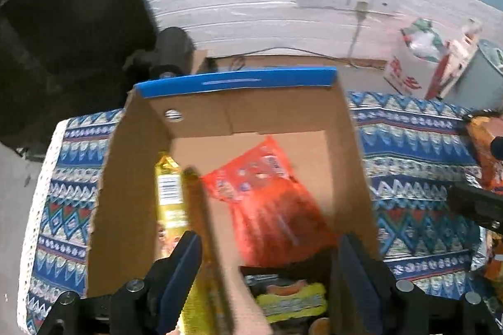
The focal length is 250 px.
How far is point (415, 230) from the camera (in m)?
0.26
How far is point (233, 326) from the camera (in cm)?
23.0
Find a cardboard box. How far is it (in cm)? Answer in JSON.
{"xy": [139, 155], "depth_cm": 25.7}
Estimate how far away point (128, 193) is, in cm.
23.2
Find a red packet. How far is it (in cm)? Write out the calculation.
Pixel: (271, 204)
Edge pixels: (232, 225), (306, 187)
Apparent size = √((306 - 232)² + (225 - 187)²) = 83 px
Physical size ≈ 9.0 cm
Depth = focal length · physical size / apparent size = 250 · 9.0 / 83 = 27.1 cm
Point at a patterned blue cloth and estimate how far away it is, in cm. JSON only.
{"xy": [415, 221], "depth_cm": 26.2}
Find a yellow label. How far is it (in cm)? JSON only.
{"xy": [291, 299], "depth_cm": 20.1}
